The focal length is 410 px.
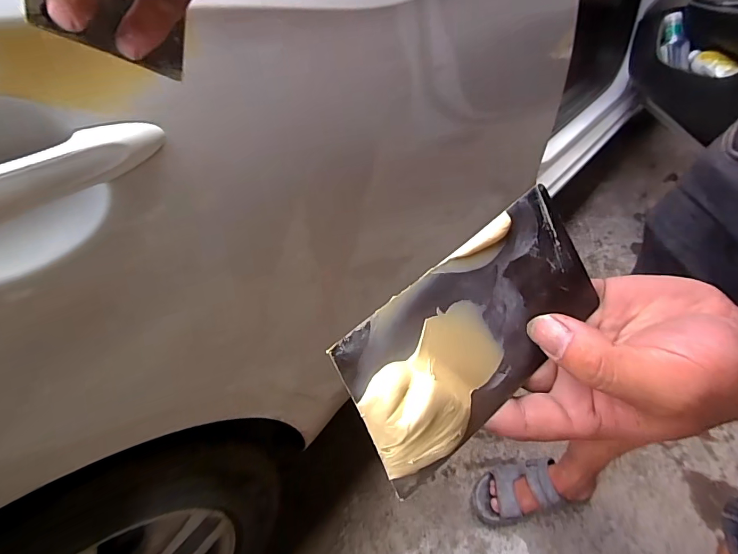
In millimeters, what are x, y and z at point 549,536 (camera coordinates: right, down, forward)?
(362, 519, 830)

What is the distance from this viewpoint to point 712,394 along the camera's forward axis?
0.523ft

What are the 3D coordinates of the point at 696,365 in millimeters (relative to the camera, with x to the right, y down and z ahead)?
(127, 34, 161)

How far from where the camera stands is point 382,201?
1.104 meters

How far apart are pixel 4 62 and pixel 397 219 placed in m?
0.954

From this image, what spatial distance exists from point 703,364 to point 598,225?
5.204 ft

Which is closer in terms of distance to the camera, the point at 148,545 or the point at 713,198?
the point at 713,198

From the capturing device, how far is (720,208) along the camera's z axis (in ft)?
1.326

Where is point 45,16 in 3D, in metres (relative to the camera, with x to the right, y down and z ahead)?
(-0.163, -0.131, 0.209)

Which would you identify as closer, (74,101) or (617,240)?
(74,101)

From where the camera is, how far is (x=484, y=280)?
0.187 meters

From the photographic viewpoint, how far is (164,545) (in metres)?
0.545

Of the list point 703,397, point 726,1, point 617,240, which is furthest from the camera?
point 617,240

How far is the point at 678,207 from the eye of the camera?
0.447 metres

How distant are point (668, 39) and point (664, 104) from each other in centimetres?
17.6

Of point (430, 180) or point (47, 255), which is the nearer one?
point (47, 255)

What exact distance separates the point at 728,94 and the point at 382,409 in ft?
4.259

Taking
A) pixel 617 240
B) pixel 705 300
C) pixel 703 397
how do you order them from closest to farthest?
pixel 703 397
pixel 705 300
pixel 617 240

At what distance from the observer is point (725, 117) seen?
1.016 m

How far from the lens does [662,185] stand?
168.5cm

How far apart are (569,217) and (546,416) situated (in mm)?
1622

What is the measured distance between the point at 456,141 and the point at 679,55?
2.463ft

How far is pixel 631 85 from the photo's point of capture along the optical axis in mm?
1493
